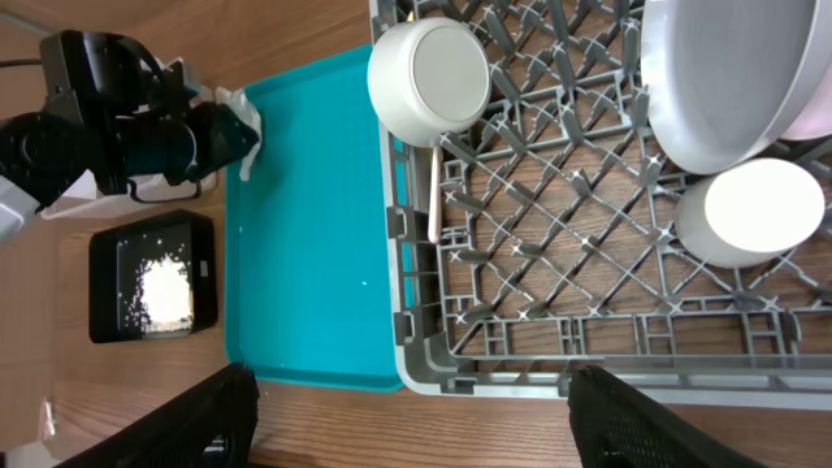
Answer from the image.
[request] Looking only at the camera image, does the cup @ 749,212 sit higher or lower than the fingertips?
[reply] higher
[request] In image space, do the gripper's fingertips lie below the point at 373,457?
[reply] no
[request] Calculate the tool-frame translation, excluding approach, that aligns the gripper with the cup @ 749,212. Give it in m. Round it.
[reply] right: 0.20 m, down: 0.02 m
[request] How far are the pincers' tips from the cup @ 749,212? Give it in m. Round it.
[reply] 0.26 m
